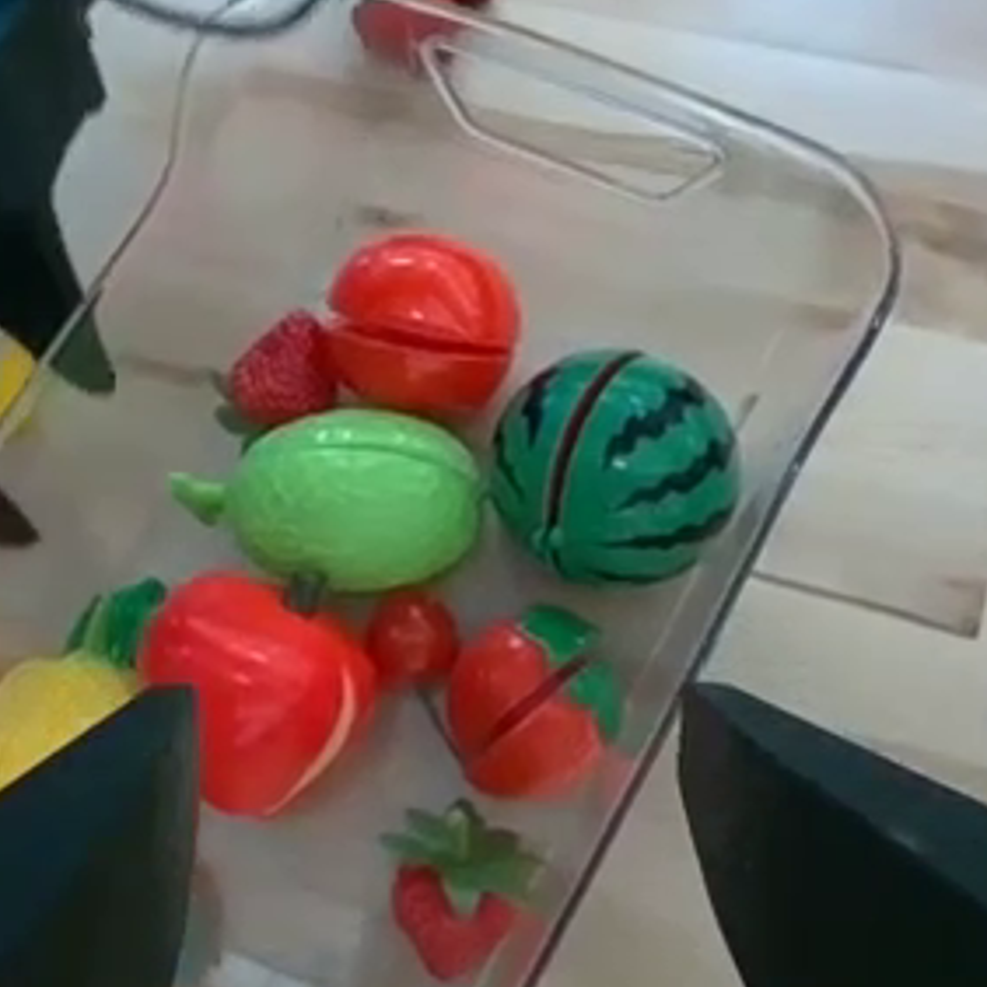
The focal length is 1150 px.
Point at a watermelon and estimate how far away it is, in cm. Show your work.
Location: (614, 439)
Edge pixels: (495, 467), (736, 467)
Size in the image = 736 − 495 = 241 px
Real size ≈ 5.8 cm
Distance = focal length × real size ÷ size in the image = 1150 × 5.8 ÷ 241 = 27.7 cm
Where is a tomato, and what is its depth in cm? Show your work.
Location: (425, 327)
Edge pixels: (331, 307), (517, 341)
Size in the image = √((517 − 331)² + (341 − 307)²) = 189 px
Real size ≈ 5.1 cm
Distance = focal length × real size ÷ size in the image = 1150 × 5.1 ÷ 189 = 31.0 cm
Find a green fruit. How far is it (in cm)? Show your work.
Location: (348, 502)
Edge pixels: (327, 414), (327, 586)
Size in the image = 586 − 414 = 172 px
Real size ≈ 4.4 cm
Distance = focal length × real size ÷ size in the image = 1150 × 4.4 ÷ 172 = 29.4 cm
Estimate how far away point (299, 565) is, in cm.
29.5
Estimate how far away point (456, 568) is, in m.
0.328
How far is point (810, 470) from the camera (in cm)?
32.4
